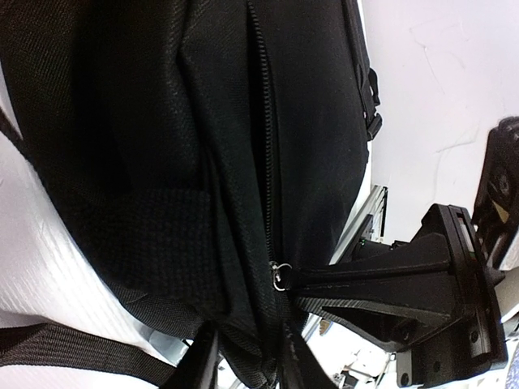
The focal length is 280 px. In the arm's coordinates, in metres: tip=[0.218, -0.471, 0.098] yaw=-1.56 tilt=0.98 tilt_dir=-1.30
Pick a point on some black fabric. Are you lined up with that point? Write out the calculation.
Black fabric: pixel (40, 344)
Going straight down, the gripper lands at: (253, 329)
Error right in the image ≈ -0.065 m
Error up in the image ≈ -0.026 m
Image right, in the arm's axes = (cos(yaw), sin(yaw)) = (cos(-1.56), sin(-1.56)) = (0.011, -1.000)
Image up, in the arm's axes = (-sin(yaw), cos(yaw)) = (1.000, 0.011)
Move = error right · image right + error up · image up = -0.065 · (0.011, -1.000) + (-0.026) · (1.000, 0.011) = (-0.027, 0.065) m
New position = tip + move = (0.218, -0.471) + (-0.027, 0.065) = (0.191, -0.406) m
Length of the move = √((-0.027)² + 0.065²) = 0.070 m
Lined up (within 0.02 m)? 0.070 ≥ 0.02, so no
